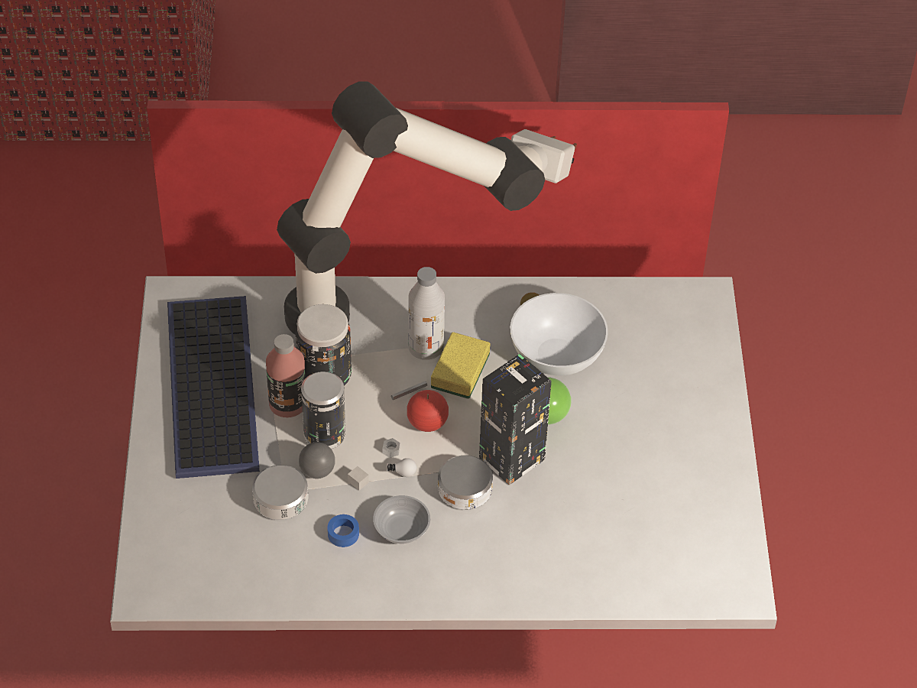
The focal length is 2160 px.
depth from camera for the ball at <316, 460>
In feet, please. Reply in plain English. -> Looking through the camera, the ball at <316, 460> is about 10.9 ft away.
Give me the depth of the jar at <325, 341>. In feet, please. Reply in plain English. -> Judging by eye, the jar at <325, 341> is 11.1 ft from the camera.
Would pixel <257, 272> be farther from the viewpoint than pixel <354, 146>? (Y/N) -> Y
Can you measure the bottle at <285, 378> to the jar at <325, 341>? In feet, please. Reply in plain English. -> The Euclidean distance from the bottle at <285, 378> to the jar at <325, 341> measures 0.3 ft.
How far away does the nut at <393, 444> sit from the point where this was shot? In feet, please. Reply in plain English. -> The nut at <393, 444> lies at roughly 11.2 ft from the camera.
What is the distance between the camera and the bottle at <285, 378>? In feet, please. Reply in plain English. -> The distance between the lens and the bottle at <285, 378> is 11.1 ft.
